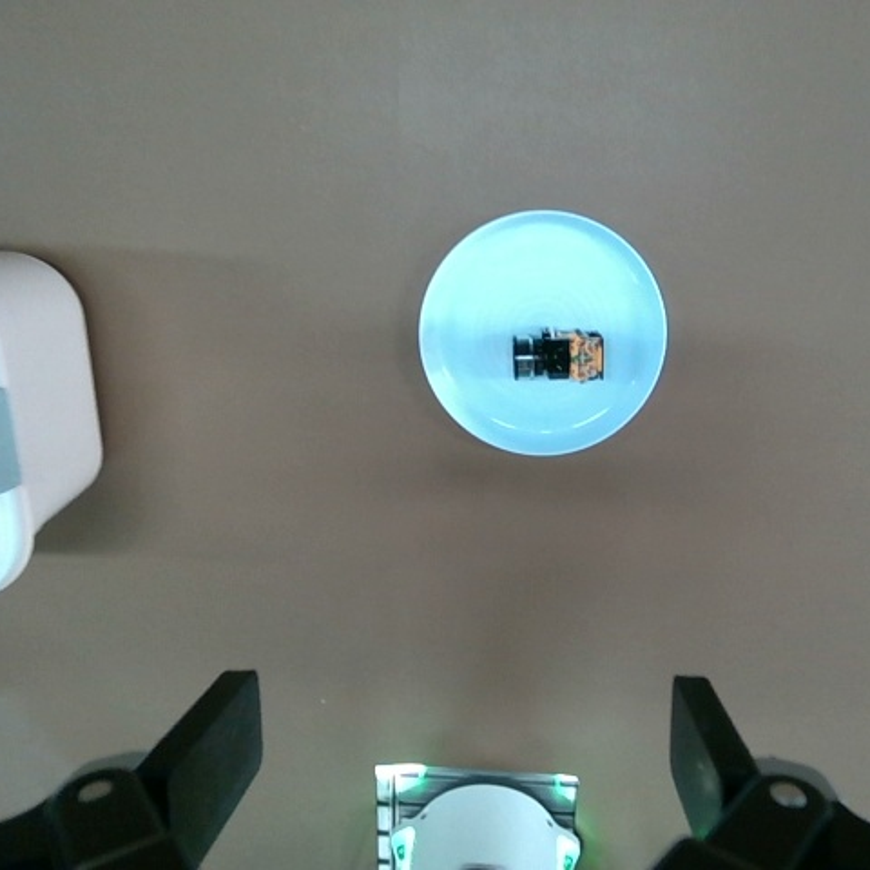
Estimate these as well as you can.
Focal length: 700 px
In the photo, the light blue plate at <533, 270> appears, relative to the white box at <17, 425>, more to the right.
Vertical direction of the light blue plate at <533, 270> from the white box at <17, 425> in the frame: up
